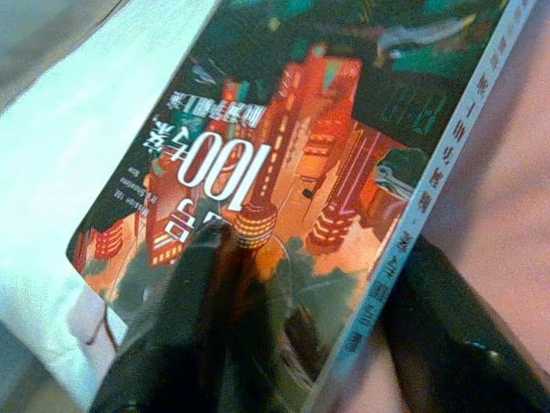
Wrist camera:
Which sits in front relative to the camera, the spot at pixel <315, 106> or the spot at pixel <358, 178>?
Answer: the spot at pixel <358, 178>
Which sits in front relative to the camera, the spot at pixel <148, 247> or the spot at pixel <448, 62>?
Answer: the spot at pixel <448, 62>
Which sits in front relative to the camera, the spot at pixel <461, 76> or the spot at pixel <259, 231>?
Answer: the spot at pixel <461, 76>
Estimate depth: the spot at pixel <305, 34>.
Answer: approximately 4.9 inches
Tell me the distance between the spot at pixel <358, 178> and the spot at pixel <448, 62>.
Answer: approximately 1.3 inches
Please give distance of the spot at pixel <315, 106> from the spot at pixel <305, 34>.
Answer: approximately 1.3 inches
how far the spot at pixel <461, 76> from the spot at pixel <259, 231>
Answer: approximately 2.5 inches
